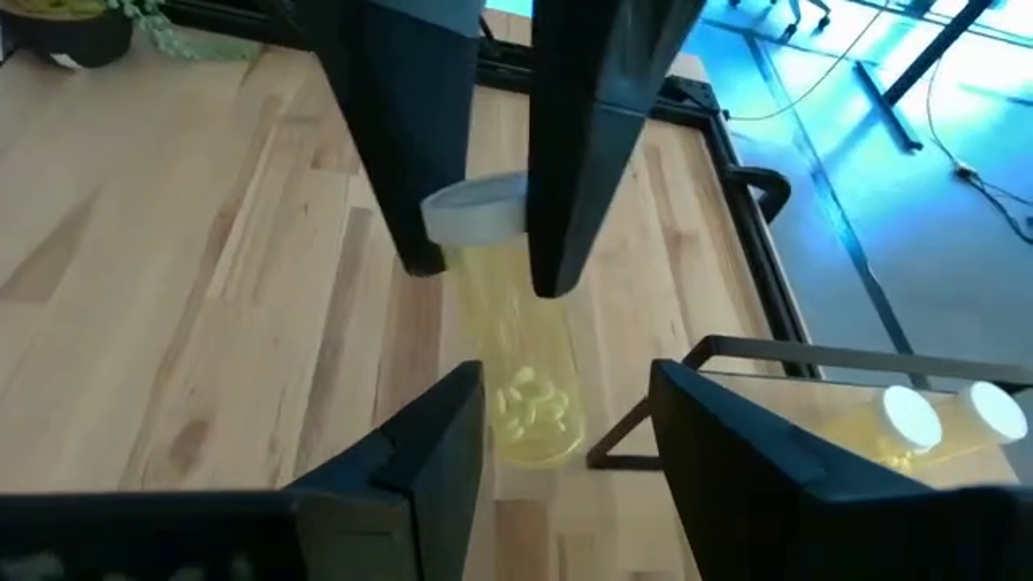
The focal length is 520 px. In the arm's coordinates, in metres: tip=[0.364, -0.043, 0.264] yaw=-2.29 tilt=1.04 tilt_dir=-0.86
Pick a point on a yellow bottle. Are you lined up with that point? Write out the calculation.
Yellow bottle: pixel (514, 346)
Where the gripper would land, going straight down: (563, 401)
Offset right in the image: about -0.014 m
Offset up in the image: about 0.005 m
Image right, in the arm's axes = (cos(yaw), sin(yaw)) = (cos(-2.29), sin(-2.29)) = (-0.659, -0.752)
Image up, in the arm's axes = (-sin(yaw), cos(yaw)) = (0.752, -0.659)
Move = offset right * image right + offset up * image up = -0.014 * (-0.659, -0.752) + 0.005 * (0.752, -0.659) = (0.013, 0.007) m
New position = tip + move = (0.364, -0.043) + (0.013, 0.007) = (0.377, -0.036) m
Distance to move = sqrt(0.013^2 + 0.007^2) = 0.015 m
Lined up (within 0.02 m)? 0.015 < 0.02, so yes
